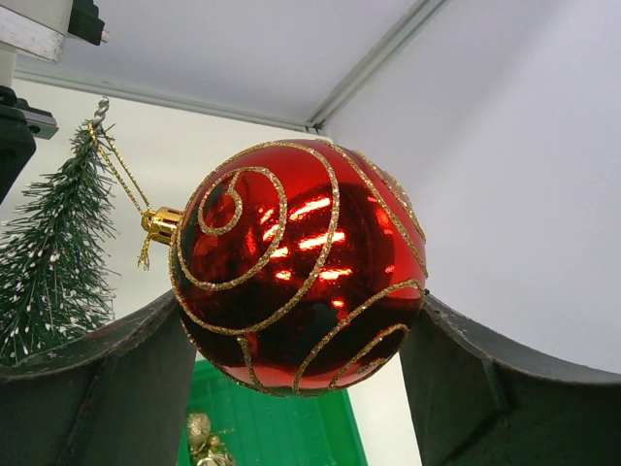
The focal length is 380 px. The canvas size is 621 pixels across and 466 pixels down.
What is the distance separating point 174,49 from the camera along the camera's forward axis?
0.620 m

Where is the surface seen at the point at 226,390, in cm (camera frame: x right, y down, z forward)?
(-11.1, 20.5, 50.1)

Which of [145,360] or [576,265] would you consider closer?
[145,360]

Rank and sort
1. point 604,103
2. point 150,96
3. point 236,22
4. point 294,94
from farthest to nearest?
point 294,94
point 150,96
point 236,22
point 604,103

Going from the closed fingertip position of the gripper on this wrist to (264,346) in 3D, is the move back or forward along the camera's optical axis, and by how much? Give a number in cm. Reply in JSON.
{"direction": "back", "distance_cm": 5.0}

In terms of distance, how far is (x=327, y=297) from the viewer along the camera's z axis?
9.6 centimetres

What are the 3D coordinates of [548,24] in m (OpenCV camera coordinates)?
(0.343, -0.304, 0.540)

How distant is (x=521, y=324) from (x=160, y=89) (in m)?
0.726

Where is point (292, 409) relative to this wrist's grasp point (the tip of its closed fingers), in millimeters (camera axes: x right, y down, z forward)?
(-22, 229, 397)

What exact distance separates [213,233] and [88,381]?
0.046m

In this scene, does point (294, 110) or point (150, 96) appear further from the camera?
point (294, 110)

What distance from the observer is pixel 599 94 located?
1.645 ft

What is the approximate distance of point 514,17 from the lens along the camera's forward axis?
0.575 metres

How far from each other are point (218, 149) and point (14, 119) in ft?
1.739

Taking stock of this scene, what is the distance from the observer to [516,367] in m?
0.070

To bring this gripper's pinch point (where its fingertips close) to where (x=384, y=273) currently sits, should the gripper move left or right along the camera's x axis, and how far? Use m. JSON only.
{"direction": "right", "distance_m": 0.023}

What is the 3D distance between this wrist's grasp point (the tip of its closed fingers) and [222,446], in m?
0.409

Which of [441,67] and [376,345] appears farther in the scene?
[441,67]

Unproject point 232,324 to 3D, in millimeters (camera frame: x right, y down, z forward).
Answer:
(-21, 23, 100)

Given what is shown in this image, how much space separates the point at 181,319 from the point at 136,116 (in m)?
0.575

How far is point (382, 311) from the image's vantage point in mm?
101

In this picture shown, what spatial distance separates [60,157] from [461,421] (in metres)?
0.569

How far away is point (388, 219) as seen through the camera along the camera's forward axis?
0.102m

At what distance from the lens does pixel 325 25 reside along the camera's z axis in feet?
2.179

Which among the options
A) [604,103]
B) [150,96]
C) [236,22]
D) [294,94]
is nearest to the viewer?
[604,103]

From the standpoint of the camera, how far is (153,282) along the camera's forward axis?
506mm

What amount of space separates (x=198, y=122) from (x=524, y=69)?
531 mm
